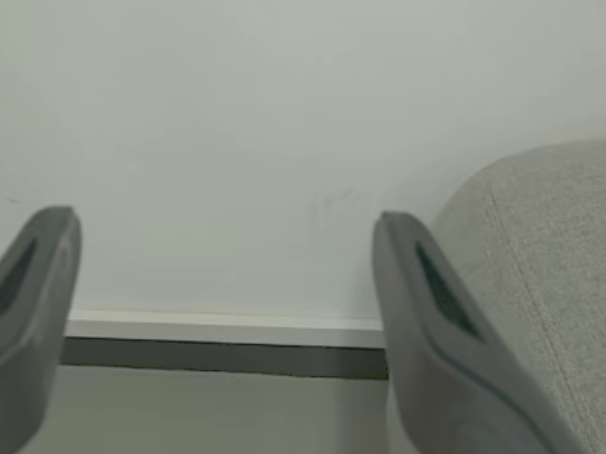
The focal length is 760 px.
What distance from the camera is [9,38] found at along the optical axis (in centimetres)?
57.9

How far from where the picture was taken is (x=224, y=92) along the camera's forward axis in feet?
1.991

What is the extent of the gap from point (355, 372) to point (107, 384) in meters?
0.252

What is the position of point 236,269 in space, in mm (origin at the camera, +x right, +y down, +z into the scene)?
(-67, 40, 709)

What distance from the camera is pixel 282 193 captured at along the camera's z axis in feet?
2.169

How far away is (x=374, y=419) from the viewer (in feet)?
2.419

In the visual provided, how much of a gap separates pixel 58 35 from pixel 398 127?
0.290 m

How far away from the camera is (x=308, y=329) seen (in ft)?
2.415

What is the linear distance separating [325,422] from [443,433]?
2.190ft

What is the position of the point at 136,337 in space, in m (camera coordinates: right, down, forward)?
(-0.169, 0.110, 0.739)

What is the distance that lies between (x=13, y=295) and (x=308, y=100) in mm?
536

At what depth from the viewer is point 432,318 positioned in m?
0.089

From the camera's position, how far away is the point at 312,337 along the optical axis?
2.421 feet

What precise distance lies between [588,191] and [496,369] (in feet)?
1.216

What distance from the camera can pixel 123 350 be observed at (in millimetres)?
756

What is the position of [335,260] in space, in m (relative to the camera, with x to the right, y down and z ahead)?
(0.027, 0.031, 0.703)

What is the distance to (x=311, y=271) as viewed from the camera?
27.92 inches

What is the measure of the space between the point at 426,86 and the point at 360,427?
1.087 feet
